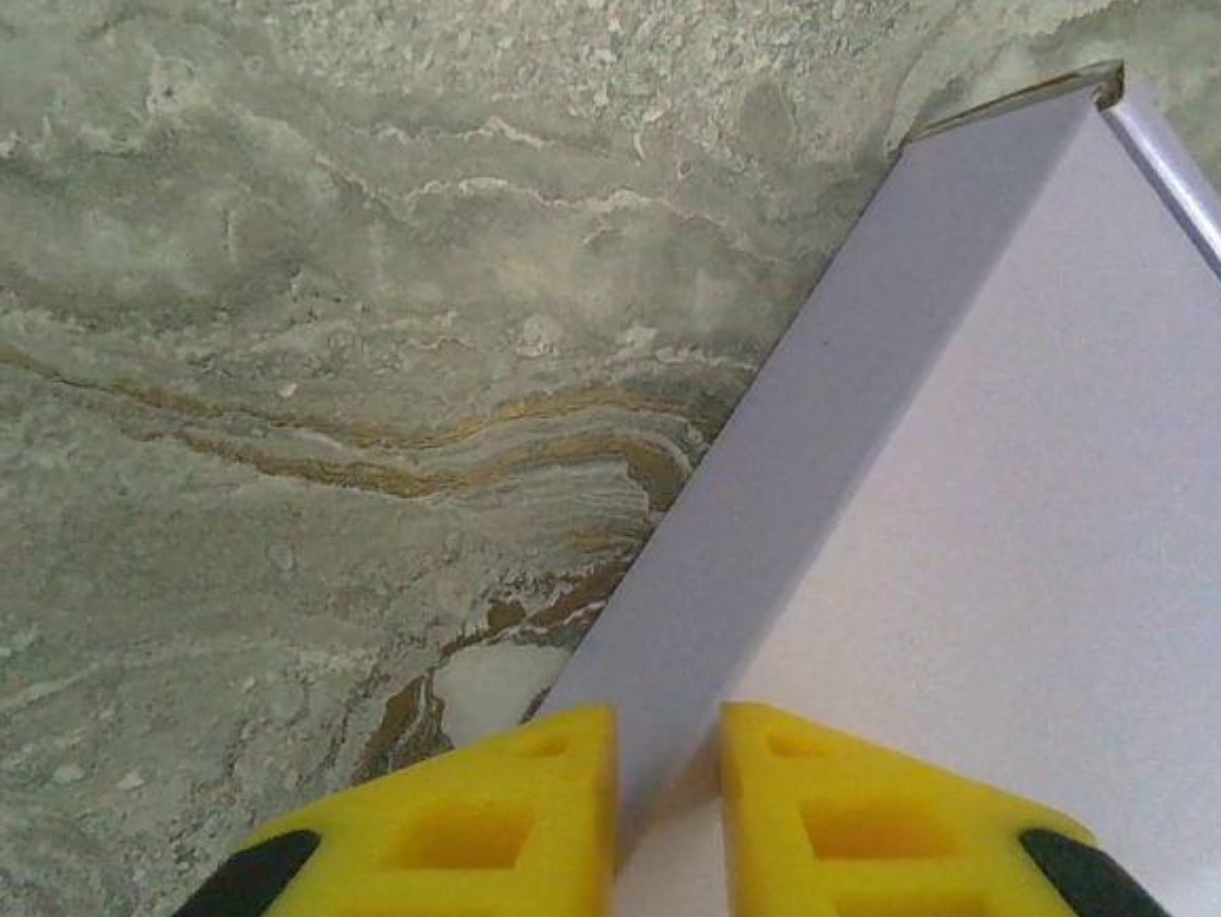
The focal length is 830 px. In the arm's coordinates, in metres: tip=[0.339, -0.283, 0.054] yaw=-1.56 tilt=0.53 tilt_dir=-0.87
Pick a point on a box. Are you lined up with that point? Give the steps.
Box: at (1065, 527)
Going straight down, the gripper lands at: (647, 735)
Gap right in the picture: about 0.059 m
Gap up in the picture: about 0.020 m
Picture right, in the arm's axes = (cos(yaw), sin(yaw)) = (cos(-1.56), sin(-1.56)) = (0.011, -1.000)
Picture up, in the arm's axes = (-sin(yaw), cos(yaw)) = (1.000, 0.011)
Move = gap right * picture right + gap up * picture up = 0.059 * (0.011, -1.000) + 0.020 * (1.000, 0.011) = (0.021, -0.059) m
New position = tip + move = (0.339, -0.283) + (0.021, -0.059) = (0.360, -0.342) m
Distance to move = sqrt(0.021^2 + (-0.059)^2) = 0.063 m
Lined up (within 0.02 m)? 0.063 >= 0.02, so no
